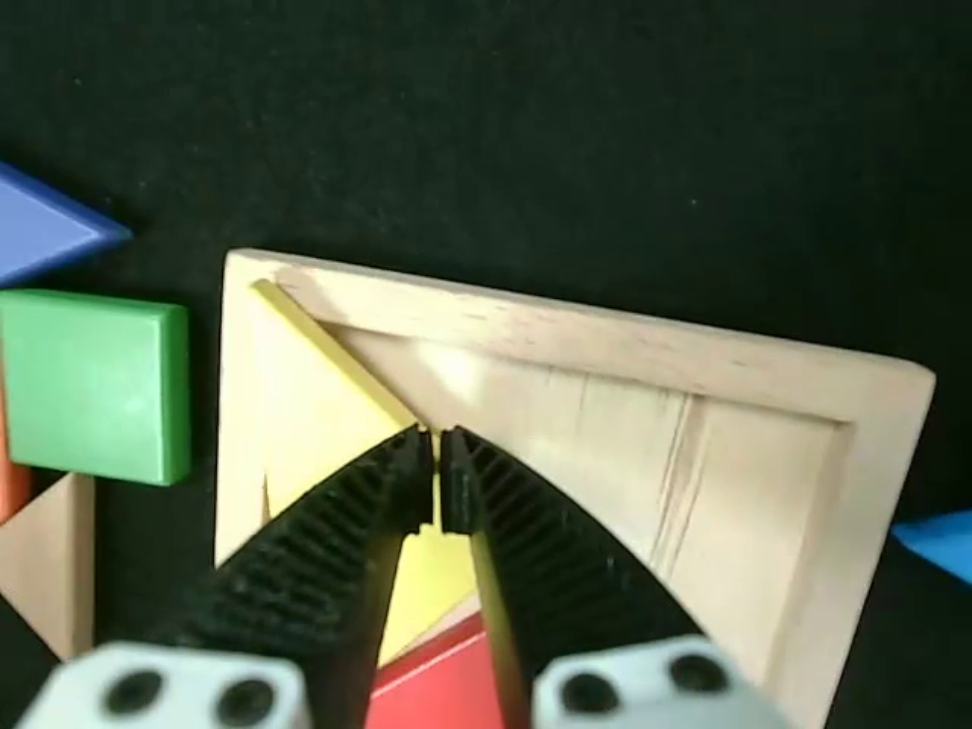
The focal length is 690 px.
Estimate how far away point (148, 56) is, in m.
0.126
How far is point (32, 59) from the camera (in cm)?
12.9
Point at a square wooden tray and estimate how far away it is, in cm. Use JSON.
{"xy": [744, 459], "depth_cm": 12.5}
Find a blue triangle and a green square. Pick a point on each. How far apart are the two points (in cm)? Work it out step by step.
Blue triangle: at (46, 228), depth: about 12.9 cm
Green square: at (96, 365), depth: about 13.3 cm
Gap across the image: about 2.6 cm
Depth gap = 13.3 - 12.9 = 0.4 cm
Straight-line distance = sqrt(gap across the image^2 + depth gap^2) = sqrt(2.6^2 + 0.4^2) = 2.6 cm
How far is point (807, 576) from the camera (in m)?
0.128
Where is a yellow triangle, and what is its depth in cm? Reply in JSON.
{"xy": [328, 410], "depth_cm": 13.1}
